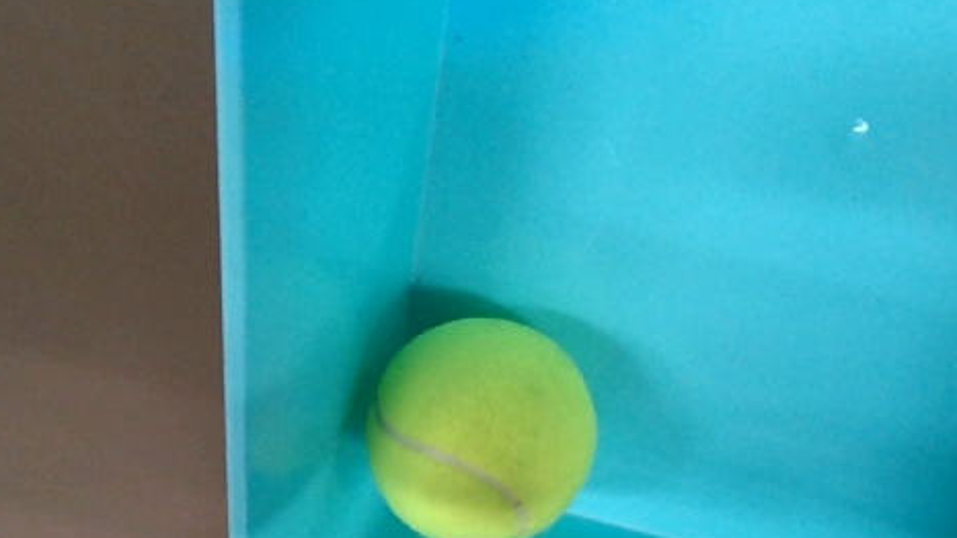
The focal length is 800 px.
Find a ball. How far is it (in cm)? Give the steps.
Position in the image: (481, 430)
Edge pixels: (368, 434), (596, 434)
Span in the image = 596 - 368 = 228 px
Real span ≈ 6.3 cm
Depth = focal length * real span / span in the image = 800 * 6.3 / 228 = 22.1 cm
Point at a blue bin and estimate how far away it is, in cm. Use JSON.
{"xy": [828, 167], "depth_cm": 21.3}
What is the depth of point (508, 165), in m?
0.225
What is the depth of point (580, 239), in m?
0.234
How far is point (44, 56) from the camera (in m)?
0.227
